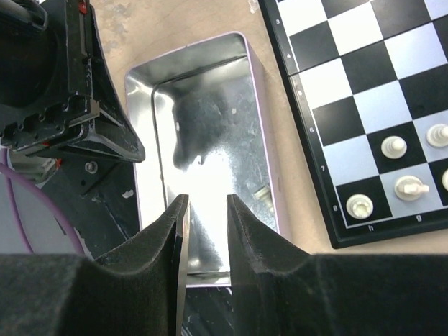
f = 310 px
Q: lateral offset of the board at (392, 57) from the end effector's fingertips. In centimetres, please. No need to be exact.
13 cm right

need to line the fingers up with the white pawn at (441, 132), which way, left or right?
Right

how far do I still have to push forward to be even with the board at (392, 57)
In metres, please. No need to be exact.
0.12 m

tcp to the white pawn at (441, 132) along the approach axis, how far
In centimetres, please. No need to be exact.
7 cm

